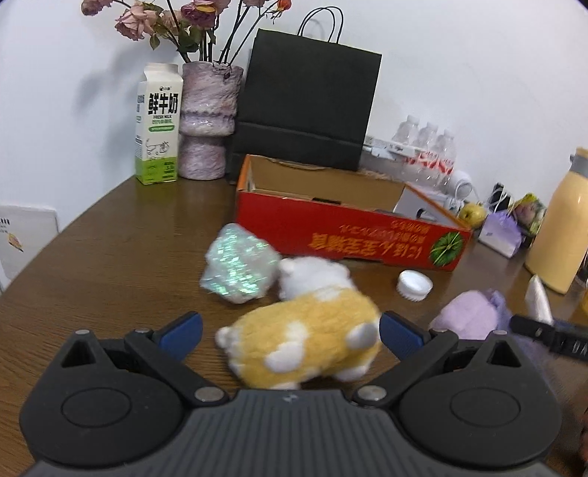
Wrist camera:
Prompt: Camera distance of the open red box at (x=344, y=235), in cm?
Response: 32.2

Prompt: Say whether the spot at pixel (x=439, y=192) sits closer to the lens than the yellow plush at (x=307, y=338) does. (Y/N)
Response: N.

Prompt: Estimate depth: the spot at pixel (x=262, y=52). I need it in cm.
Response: 44.4

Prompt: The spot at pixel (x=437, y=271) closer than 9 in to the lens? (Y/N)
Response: N.

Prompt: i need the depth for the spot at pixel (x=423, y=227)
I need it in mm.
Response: 328

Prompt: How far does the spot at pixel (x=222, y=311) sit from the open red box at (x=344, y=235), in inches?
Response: 6.6

